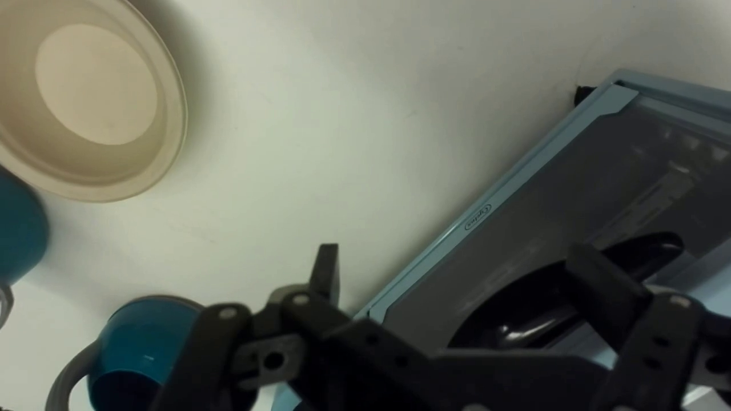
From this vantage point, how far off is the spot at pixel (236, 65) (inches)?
12.3

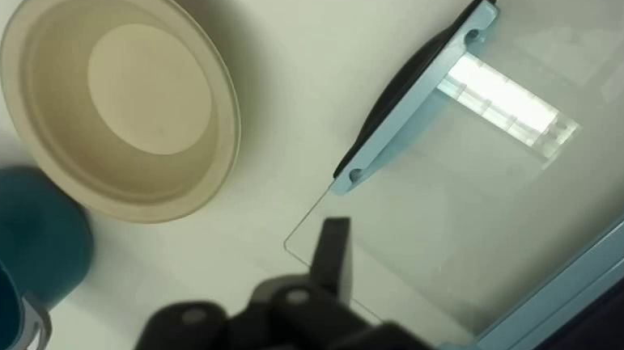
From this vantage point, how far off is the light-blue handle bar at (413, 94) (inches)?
11.9

